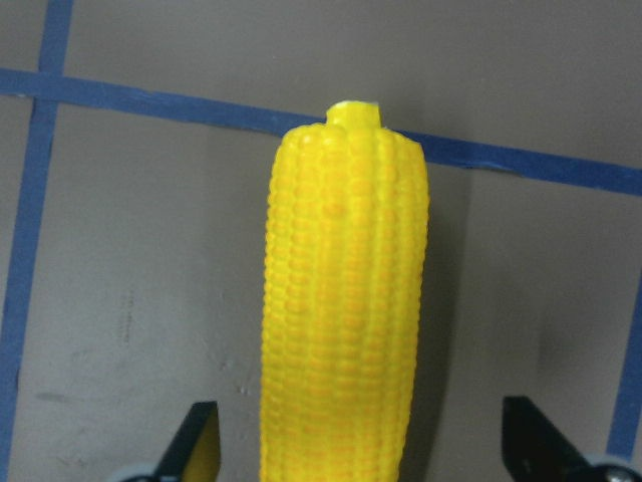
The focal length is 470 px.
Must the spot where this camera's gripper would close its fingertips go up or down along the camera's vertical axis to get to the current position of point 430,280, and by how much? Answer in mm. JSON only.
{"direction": "up", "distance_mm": 44}

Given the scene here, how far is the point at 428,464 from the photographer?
176 mm

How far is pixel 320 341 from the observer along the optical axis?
129mm

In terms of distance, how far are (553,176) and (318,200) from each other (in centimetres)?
9.5

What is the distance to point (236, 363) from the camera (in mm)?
177

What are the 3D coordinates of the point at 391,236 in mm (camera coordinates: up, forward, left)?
(2, 128, -19)

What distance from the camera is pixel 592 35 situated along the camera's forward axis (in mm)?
165

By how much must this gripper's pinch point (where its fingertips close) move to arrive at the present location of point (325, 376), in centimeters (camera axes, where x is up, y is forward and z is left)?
(2.1, -3.1, 1.1)

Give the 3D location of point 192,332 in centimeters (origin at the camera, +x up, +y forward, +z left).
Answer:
(-3.4, 17.7, 4.9)

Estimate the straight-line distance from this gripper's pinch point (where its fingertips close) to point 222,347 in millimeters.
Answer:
56

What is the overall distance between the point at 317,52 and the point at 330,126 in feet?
0.174

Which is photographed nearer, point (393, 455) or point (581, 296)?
point (393, 455)

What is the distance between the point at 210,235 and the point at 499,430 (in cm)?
13.1

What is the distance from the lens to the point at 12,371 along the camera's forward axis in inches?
7.10

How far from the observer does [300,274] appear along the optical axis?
129 mm

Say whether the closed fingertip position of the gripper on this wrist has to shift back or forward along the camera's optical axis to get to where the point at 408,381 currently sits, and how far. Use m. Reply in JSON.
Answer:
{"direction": "back", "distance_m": 0.021}

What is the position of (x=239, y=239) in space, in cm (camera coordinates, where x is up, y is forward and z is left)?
(0.1, 17.4, 3.1)

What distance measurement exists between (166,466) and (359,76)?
0.451ft

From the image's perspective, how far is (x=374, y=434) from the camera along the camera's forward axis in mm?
133

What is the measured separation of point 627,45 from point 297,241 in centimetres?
14.0

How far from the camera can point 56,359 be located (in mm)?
179

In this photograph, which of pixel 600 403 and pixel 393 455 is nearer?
pixel 393 455

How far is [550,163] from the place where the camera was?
168 mm

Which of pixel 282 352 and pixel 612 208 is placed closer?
pixel 282 352

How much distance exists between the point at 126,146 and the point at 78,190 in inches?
0.99
